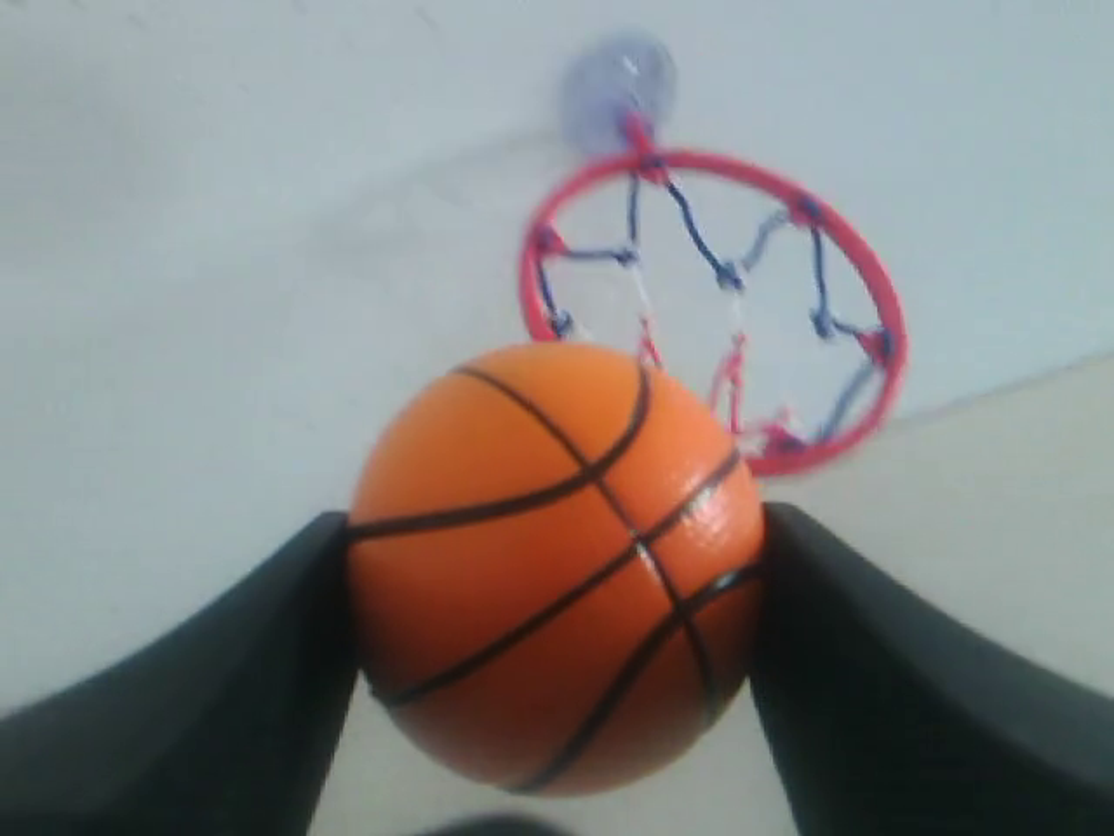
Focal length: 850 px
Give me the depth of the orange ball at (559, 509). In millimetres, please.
Close to 98 millimetres.
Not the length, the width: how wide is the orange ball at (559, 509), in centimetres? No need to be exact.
About 5 centimetres across.
